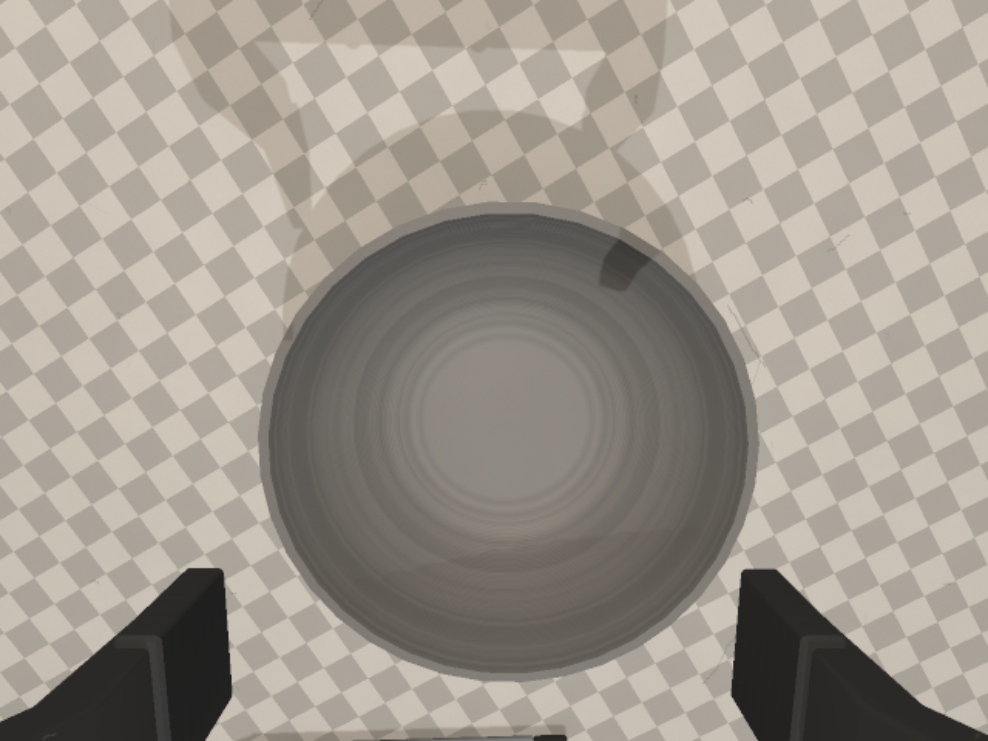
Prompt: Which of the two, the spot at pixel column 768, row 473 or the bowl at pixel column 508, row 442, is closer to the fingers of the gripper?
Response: bowl

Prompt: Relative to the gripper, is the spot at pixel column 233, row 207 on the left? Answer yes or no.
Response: yes

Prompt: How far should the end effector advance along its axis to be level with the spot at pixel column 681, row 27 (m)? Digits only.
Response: 0.111

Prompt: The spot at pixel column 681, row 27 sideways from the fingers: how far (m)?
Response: 0.064 to the right

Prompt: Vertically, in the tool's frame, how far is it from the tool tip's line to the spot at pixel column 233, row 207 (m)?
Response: 0.083 up

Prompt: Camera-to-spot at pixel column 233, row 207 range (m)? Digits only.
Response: 0.193

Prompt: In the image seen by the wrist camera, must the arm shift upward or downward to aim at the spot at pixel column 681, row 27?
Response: up

